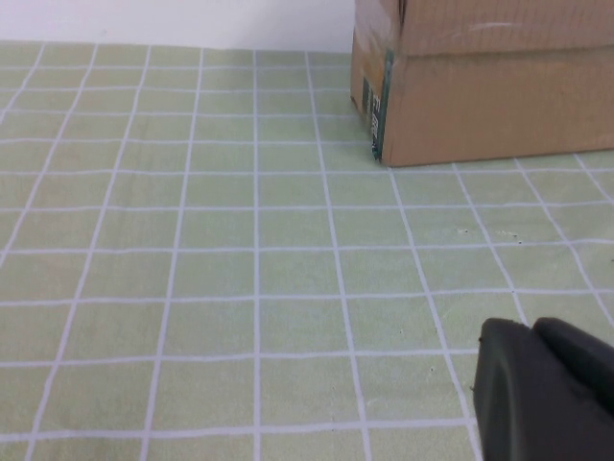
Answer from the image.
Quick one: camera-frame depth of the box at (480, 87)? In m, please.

0.386

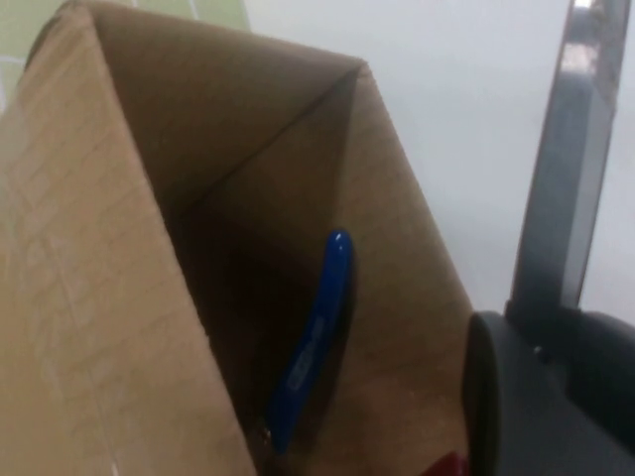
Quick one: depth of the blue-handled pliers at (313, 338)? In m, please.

0.219

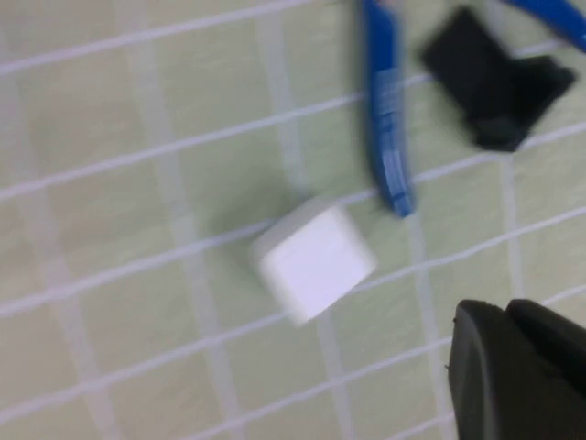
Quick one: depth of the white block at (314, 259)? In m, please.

0.207

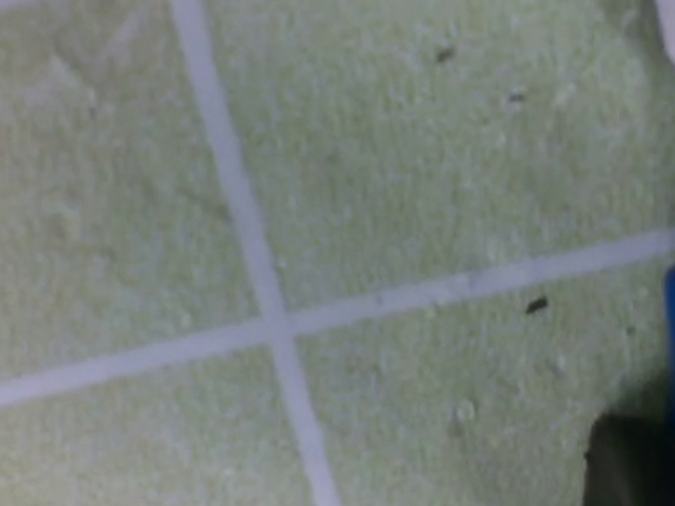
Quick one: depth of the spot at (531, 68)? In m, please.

0.107

